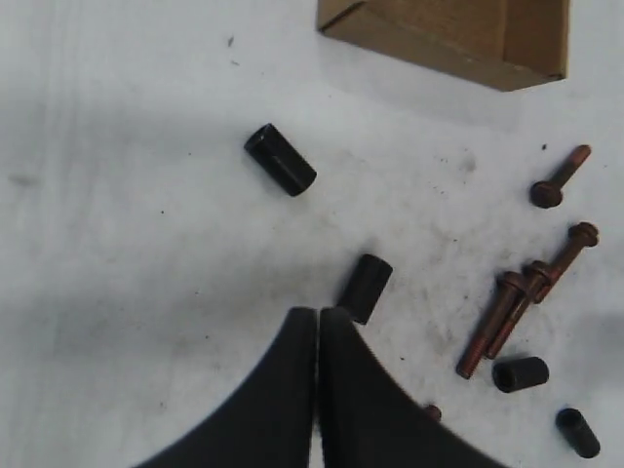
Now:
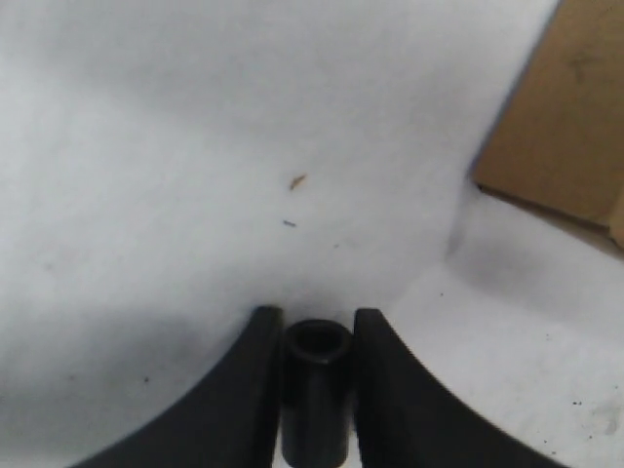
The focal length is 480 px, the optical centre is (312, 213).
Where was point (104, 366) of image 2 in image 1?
[180, 146]
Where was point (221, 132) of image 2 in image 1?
[197, 25]
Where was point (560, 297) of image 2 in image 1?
[396, 92]
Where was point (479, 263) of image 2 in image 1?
[343, 77]
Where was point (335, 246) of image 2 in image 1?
[267, 75]
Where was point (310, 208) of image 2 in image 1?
[248, 57]
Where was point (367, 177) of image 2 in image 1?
[269, 39]
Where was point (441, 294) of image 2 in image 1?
[330, 96]
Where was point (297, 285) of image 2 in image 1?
[256, 97]
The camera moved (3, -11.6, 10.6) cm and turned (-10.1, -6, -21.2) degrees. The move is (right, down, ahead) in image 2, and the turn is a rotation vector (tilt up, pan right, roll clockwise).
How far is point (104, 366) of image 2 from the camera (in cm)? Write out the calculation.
In image 1: (180, 146)
Lens distortion: small
Without the rotation = (180, 146) rotated by (10.1, 6, 21.2) degrees = (276, 25)
Parallax in y = 25 − 366 = -341 px
Pixels from centre = 25 − 213 = -188 px
Depth = (focal length × move down − pixels from centre × move ahead) / parallax = (480 × (-11.6) − (-188) × 10.6) / (-341) = (-5568 − (-1992.8)) / (-341) = -3575.2 / (-341) = 10.5 cm
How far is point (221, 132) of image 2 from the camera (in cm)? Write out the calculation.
In image 1: (197, 25)
Lens distortion: small
Without the rotation = (197, 25) rotated by (10.1, 6, 21.2) degrees = (337, -99)
Parallax in y = -99 − 132 = -231 px
Pixels from centre = -99 − 213 = -312 px
Depth = (focal length × move down − pixels from centre × move ahead) / parallax = (480 × (-11.6) − (-312) × 10.6) / (-231) = (-5568 − (-3307.2)) / (-231) = -2260.8 / (-231) = 9.8 cm
